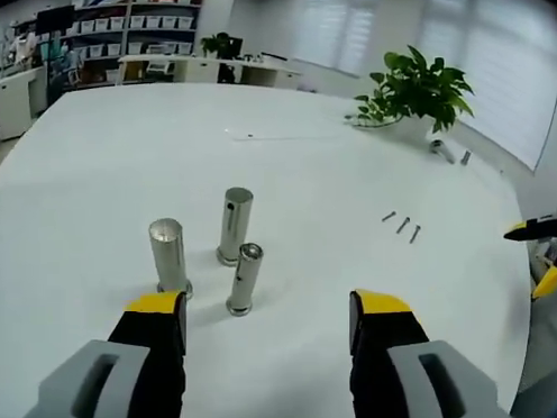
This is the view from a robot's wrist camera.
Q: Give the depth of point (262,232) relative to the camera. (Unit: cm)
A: The depth is 23.5 centimeters.
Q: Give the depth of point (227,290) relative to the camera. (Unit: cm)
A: The depth is 17.3 centimeters.
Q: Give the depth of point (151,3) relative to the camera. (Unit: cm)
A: The depth is 263.2 centimeters.
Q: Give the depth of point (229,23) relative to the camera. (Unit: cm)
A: The depth is 382.9 centimeters.
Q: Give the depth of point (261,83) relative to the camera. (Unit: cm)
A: The depth is 305.4 centimeters.
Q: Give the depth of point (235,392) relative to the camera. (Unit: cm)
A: The depth is 11.2 centimeters.
